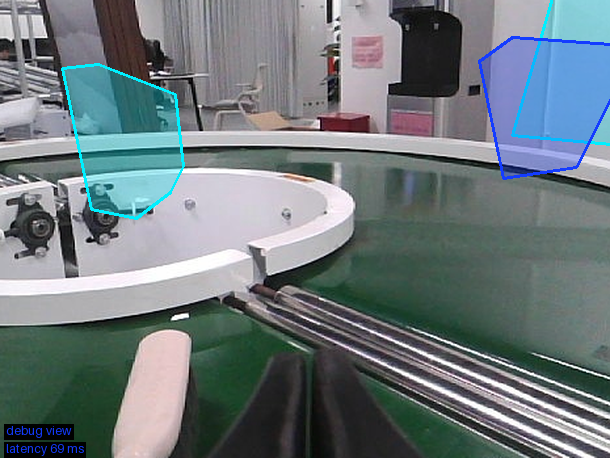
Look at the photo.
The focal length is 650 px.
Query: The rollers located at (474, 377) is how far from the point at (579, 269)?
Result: Around 12 inches, point to point.
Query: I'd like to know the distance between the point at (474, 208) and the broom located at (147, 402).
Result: Estimated: 30 inches.
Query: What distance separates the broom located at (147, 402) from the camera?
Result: Somewhere near 15 inches.
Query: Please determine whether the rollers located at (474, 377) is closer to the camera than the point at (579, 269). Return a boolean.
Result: True
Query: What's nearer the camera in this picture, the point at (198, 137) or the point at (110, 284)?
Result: The point at (110, 284), I think.
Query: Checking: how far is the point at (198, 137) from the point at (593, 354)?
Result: I'd say 53 inches.
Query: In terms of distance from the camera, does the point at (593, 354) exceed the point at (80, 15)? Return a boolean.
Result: False
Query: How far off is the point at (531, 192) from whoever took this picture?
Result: The camera is 44 inches from the point at (531, 192).
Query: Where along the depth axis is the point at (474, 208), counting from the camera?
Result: Somewhere near 41 inches.
